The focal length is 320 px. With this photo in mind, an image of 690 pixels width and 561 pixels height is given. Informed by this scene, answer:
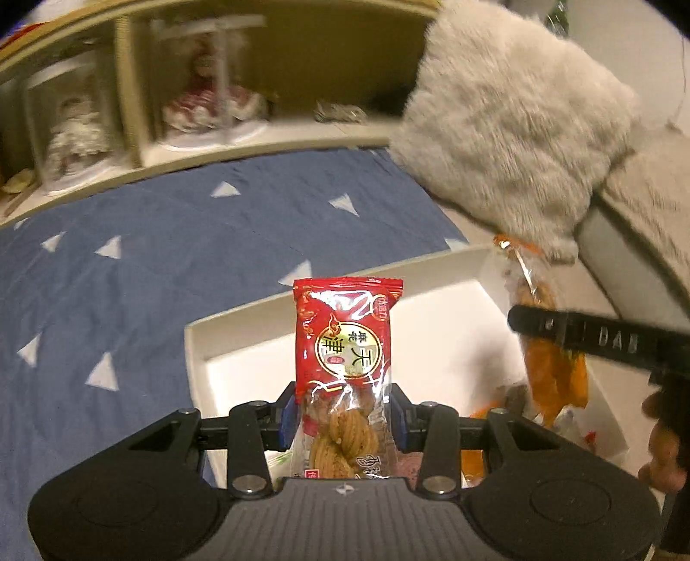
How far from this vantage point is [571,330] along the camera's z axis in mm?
128

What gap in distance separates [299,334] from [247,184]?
0.328 m

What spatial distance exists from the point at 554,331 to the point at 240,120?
1.729 feet

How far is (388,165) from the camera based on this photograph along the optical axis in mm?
468

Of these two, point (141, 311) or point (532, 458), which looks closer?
point (532, 458)

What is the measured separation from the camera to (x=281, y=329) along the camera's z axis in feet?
0.917

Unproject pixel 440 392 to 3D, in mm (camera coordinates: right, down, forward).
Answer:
(86, 69, 274)

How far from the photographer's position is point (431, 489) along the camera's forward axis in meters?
0.059

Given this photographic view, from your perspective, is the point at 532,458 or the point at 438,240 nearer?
the point at 532,458

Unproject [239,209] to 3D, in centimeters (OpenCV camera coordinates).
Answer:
(-12.7, -12.9, 36.5)

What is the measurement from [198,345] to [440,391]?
0.692 feet

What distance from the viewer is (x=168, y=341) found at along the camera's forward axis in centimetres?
26.0

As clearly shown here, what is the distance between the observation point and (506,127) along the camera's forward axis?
344 millimetres

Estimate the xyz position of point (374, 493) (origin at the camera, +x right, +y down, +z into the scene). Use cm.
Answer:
(0.6, 3.7, 5.9)

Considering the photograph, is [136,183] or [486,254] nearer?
[486,254]

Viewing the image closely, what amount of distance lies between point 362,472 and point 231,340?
0.175 m

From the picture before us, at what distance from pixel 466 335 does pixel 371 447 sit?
22.4cm

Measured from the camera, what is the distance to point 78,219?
31.3cm

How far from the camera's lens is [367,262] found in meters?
0.347

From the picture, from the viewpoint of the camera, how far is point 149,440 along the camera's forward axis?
2.96 inches

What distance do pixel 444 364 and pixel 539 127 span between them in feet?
1.148

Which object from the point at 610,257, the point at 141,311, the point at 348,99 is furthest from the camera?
the point at 348,99

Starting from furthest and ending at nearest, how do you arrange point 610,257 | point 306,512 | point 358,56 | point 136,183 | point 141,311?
point 358,56 → point 610,257 → point 136,183 → point 141,311 → point 306,512
